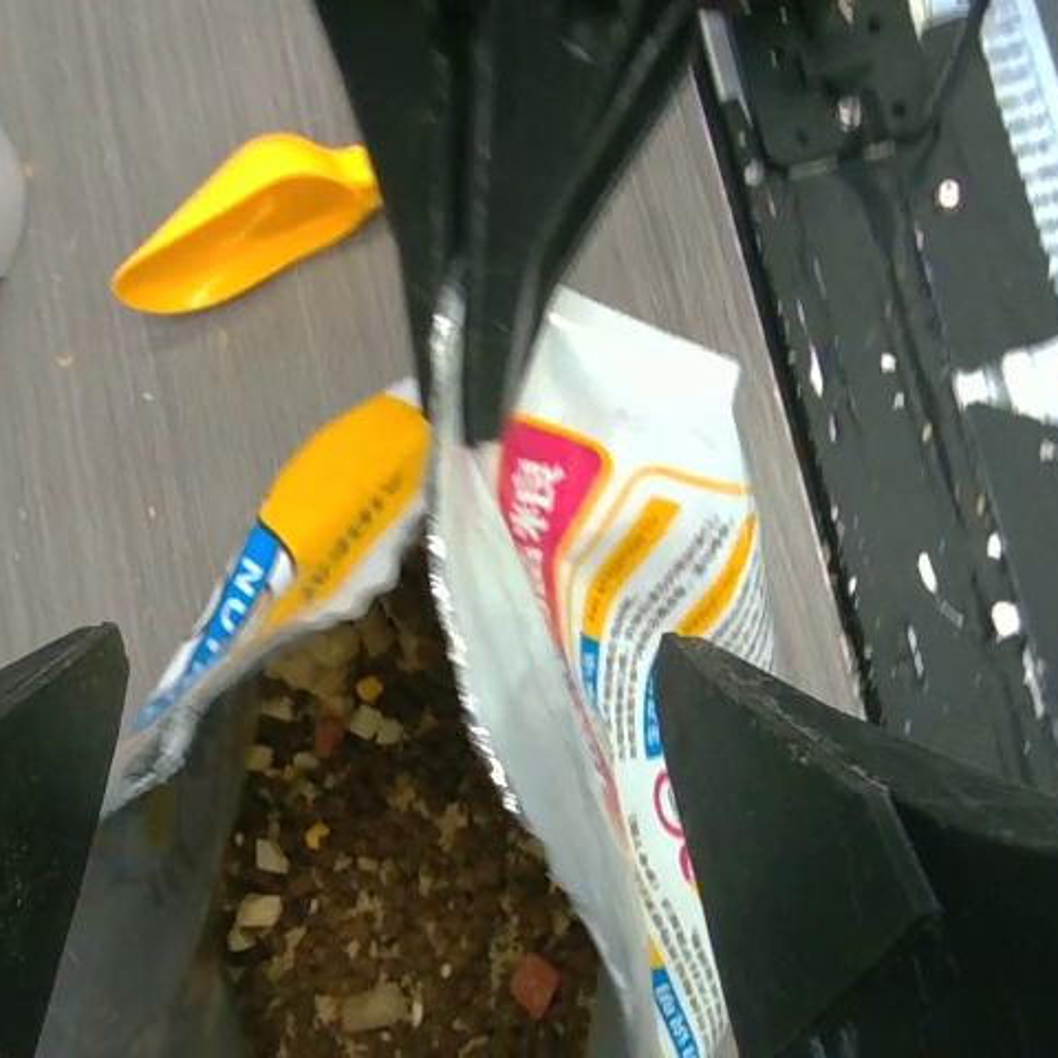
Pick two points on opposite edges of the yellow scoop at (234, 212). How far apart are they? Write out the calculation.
True span ≈ 5.6 cm
Opposite edges: (214, 175), (268, 277)
Span in pixels = √((268 − 214)² + (277 − 175)²) = 115 px
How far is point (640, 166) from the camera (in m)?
0.433
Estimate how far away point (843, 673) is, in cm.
39.4
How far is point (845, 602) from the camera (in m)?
0.399
